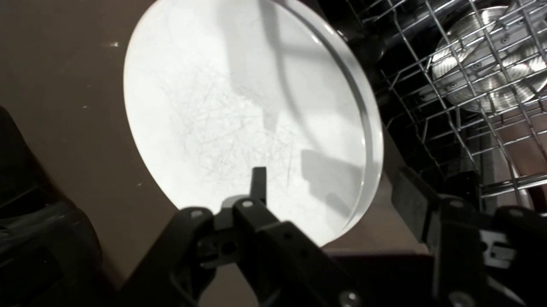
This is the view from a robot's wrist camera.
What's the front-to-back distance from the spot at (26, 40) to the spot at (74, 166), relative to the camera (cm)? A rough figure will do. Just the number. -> 7
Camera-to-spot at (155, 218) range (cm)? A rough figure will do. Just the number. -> 40
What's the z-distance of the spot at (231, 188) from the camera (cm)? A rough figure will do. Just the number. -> 25
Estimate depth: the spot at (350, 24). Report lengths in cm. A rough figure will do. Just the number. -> 47
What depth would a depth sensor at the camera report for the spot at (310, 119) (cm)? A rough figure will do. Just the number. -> 19
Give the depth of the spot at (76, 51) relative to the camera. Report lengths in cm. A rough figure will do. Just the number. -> 33
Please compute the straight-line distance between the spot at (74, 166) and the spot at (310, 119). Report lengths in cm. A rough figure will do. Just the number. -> 39
